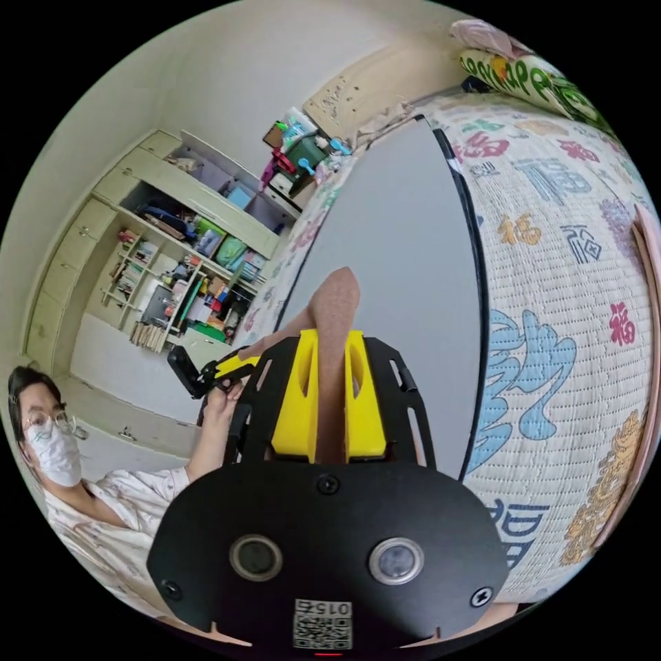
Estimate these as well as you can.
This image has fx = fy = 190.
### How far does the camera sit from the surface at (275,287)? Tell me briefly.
Looks like 0.75 metres.

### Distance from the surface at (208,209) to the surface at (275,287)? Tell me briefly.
Looks like 2.25 metres.

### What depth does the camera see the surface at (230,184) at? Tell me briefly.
About 2.13 metres from the camera.

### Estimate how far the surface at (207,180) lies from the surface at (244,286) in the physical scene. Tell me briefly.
1.82 metres

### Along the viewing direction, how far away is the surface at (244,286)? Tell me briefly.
2.36 metres.

